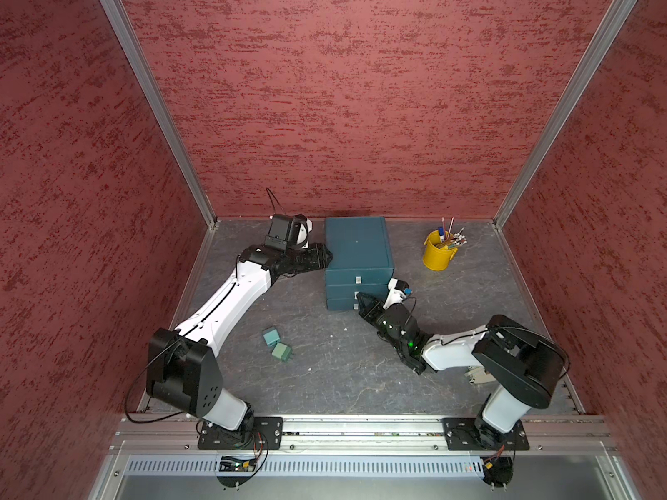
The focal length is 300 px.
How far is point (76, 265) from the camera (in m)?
0.636
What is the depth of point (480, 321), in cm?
96.3
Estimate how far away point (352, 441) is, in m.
0.746
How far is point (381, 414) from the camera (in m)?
0.793
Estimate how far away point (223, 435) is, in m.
0.688
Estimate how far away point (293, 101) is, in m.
0.894
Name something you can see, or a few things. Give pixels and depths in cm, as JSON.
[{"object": "pens in cup", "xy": [451, 240], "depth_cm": 95.6}]
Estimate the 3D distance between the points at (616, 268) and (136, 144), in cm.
128.3
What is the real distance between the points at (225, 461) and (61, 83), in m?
0.903
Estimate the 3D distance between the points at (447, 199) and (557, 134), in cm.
39.3
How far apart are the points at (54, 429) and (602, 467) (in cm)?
120.8
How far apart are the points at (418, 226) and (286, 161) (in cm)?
57.6
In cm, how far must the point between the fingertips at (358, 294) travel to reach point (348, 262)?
11.8
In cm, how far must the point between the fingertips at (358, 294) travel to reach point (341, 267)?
11.9
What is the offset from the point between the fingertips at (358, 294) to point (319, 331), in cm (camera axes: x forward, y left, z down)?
4.7, 11.7, 12.3
